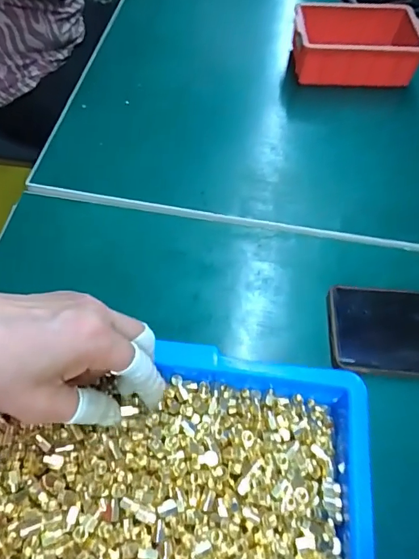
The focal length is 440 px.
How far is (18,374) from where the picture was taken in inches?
9.01

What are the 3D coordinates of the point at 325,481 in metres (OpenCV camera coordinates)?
(0.075, 0.131, 0.294)

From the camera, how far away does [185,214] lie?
42.6 centimetres

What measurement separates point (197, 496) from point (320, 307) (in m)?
0.184

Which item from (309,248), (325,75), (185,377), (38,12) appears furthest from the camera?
(38,12)

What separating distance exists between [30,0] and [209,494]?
37.10 inches

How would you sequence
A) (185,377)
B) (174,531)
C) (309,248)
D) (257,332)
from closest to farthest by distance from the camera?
(174,531) < (185,377) < (257,332) < (309,248)

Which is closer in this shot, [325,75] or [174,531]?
[174,531]

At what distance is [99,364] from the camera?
24.3cm

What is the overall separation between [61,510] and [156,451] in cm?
6.5

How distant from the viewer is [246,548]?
26.7 centimetres

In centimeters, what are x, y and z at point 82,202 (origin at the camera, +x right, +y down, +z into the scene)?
(-12.5, -7.5, 42.9)

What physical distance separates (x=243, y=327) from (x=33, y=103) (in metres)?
0.801

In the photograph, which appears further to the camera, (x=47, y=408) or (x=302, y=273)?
(x=302, y=273)

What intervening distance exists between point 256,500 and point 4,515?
15.3 cm

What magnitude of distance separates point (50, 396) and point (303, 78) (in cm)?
47.4

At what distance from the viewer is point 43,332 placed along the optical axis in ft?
0.772

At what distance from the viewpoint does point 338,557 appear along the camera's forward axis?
0.900 ft

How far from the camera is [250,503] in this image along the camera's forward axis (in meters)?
0.280

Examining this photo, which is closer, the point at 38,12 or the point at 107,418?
the point at 107,418

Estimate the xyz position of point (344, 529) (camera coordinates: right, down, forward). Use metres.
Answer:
(0.083, 0.154, 0.281)

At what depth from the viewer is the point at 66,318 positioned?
0.241 metres

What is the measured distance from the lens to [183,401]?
0.307 metres
